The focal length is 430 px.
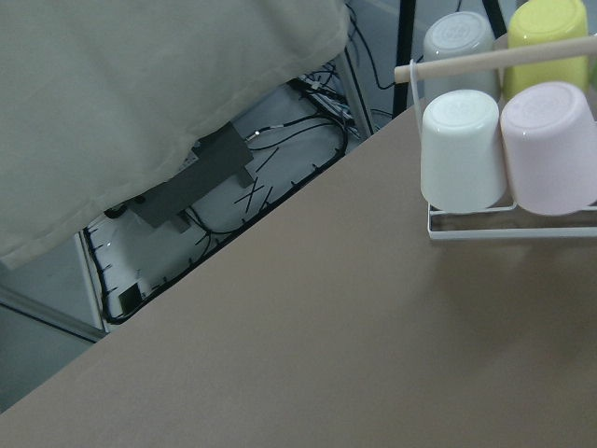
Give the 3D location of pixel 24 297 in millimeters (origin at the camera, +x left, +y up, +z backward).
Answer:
(746, -193, -1178)

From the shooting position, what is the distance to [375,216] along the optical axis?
0.51 meters

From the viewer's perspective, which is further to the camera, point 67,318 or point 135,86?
point 67,318

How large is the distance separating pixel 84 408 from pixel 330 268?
0.34 m

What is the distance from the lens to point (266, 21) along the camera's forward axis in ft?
3.25

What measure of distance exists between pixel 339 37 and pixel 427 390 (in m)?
0.92

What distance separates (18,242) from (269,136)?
91.6 cm

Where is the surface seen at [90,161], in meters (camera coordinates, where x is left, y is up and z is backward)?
(0.484, 0.152, -1.005)

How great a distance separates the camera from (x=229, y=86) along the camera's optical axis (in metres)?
1.07

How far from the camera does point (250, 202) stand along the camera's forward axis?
1529 mm

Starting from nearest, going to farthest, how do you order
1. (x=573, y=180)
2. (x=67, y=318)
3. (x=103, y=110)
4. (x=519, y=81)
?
(x=573, y=180) → (x=519, y=81) → (x=103, y=110) → (x=67, y=318)

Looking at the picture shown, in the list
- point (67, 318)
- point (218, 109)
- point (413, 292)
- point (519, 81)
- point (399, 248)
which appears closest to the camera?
point (519, 81)

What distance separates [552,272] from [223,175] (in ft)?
3.91

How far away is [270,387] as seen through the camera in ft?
1.48

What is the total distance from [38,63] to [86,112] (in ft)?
0.42

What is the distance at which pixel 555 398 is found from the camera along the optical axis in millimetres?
358

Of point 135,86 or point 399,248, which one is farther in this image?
point 135,86

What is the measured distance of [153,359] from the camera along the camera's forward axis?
20.42 inches

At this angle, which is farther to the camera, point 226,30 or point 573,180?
point 226,30

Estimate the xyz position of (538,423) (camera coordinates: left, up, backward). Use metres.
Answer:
(-0.196, -0.161, -0.354)

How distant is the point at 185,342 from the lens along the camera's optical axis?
20.33 inches

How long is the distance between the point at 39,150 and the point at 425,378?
92.1 centimetres

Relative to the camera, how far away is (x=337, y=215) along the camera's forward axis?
0.53 meters
